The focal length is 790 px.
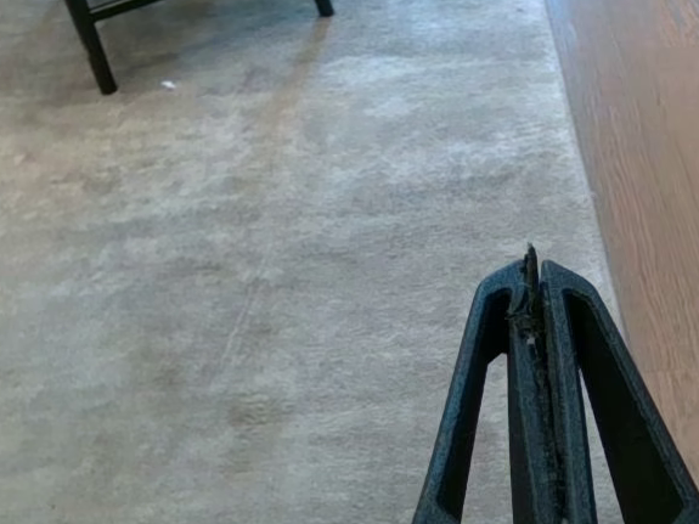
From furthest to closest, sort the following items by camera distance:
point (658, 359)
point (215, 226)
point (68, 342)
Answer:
point (215, 226)
point (68, 342)
point (658, 359)

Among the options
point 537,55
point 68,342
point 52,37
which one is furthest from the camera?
point 52,37

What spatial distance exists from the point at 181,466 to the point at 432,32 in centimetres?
86.1

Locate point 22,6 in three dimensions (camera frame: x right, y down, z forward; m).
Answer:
(-0.622, -0.488, 1.676)

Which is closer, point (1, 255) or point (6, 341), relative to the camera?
point (6, 341)

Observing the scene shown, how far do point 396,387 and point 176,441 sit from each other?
25.5 centimetres

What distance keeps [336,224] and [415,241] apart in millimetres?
118

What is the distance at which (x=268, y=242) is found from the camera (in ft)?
3.61

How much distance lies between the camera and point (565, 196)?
1.06 m

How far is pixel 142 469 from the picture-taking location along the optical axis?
893 mm

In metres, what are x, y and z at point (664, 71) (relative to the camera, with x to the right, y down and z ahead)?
(0.496, -0.301, 1.211)

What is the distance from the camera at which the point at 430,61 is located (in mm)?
1330

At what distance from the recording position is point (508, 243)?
976 mm

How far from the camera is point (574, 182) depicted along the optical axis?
1073 millimetres

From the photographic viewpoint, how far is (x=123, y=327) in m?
1.04

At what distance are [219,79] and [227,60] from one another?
0.183ft

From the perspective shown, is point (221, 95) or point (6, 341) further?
point (221, 95)

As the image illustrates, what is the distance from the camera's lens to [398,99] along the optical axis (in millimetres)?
1272

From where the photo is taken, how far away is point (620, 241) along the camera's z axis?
3.244 ft

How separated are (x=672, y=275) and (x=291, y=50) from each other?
2.581 ft

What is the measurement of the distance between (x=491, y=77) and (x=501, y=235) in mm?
356

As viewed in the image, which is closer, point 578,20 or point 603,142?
point 603,142

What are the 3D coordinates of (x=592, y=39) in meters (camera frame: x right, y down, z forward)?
(0.406, -0.370, 1.301)
